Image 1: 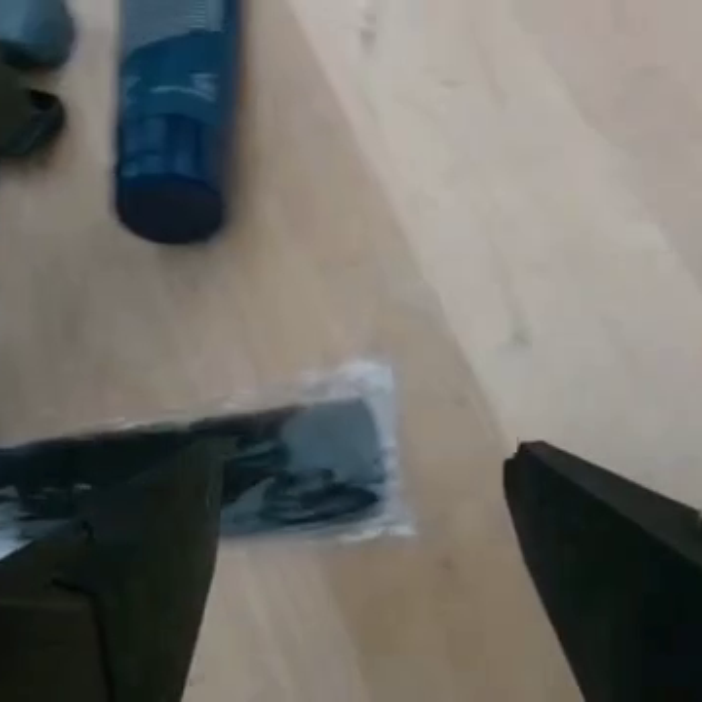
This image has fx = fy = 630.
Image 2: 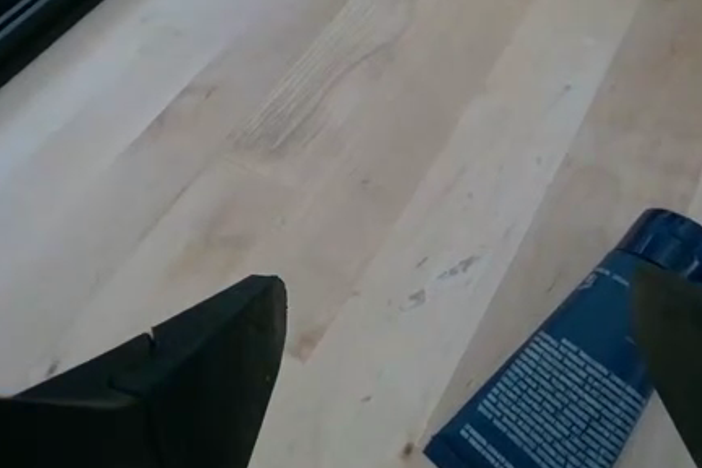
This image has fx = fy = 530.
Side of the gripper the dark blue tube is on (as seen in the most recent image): right
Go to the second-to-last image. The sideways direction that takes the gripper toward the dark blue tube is left.
